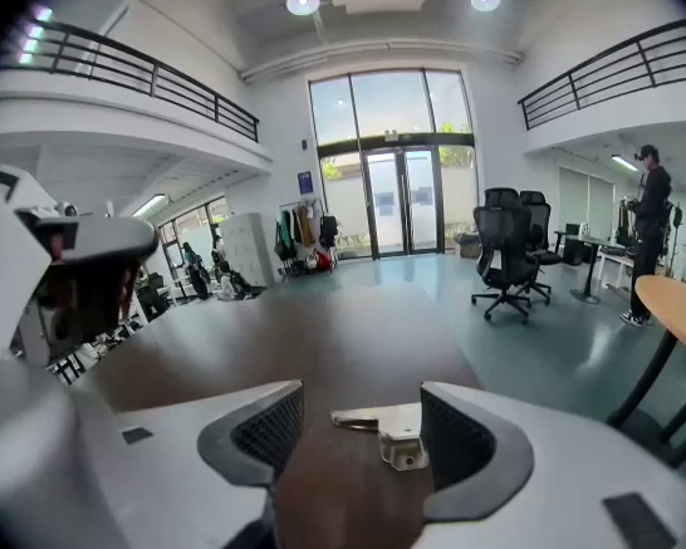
The camera sees pixel (x=328, y=239) at a depth of 4.00 m.
The camera sees pixel (x=490, y=319) at a depth of 1.49 m.
The camera sees pixel (x=251, y=160) at a depth of 3.30 m.
The camera sees pixel (x=416, y=222) at a depth of 4.21 m.
The camera sees pixel (x=446, y=258) at a depth of 3.78 m.
The camera sees pixel (x=265, y=241) at a depth of 4.46 m.
The z-distance from the camera to pixel (x=503, y=197) is 1.15 m.
